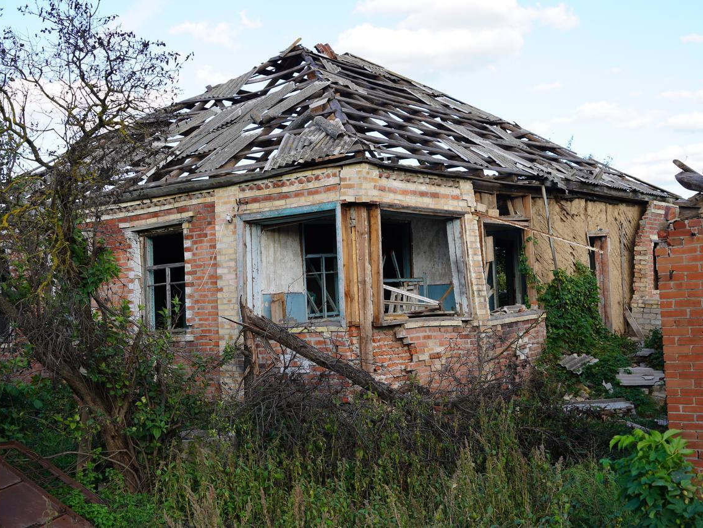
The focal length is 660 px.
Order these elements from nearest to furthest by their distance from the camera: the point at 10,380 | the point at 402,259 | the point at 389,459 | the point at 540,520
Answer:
1. the point at 540,520
2. the point at 389,459
3. the point at 10,380
4. the point at 402,259

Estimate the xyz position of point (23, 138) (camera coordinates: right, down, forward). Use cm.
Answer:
(-276, -106, 551)

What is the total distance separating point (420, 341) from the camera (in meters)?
9.08

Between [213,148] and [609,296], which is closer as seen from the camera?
[213,148]

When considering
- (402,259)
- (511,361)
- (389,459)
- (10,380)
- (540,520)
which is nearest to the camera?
(540,520)

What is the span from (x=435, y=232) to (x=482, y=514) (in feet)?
23.4

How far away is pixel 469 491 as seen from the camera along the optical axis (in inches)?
190

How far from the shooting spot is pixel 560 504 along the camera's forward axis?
4.64 meters

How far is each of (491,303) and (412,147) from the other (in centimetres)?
493

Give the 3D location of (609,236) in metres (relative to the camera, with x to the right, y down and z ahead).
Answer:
(5.26, -0.56, 13.49)

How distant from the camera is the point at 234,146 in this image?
10.1 metres

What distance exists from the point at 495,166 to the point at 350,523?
699 centimetres

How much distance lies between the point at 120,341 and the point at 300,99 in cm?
610

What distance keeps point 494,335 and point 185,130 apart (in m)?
6.63

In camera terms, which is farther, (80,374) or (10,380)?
(10,380)

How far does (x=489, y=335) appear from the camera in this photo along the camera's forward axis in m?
9.32

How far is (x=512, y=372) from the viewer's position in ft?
27.1

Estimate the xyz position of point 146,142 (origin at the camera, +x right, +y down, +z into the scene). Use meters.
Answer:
(-2.00, -1.18, 6.38)

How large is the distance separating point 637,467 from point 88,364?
14.5ft

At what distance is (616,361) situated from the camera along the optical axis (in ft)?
37.2

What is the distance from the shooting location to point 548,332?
11.9m

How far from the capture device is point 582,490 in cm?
519

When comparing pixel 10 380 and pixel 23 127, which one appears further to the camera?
pixel 10 380
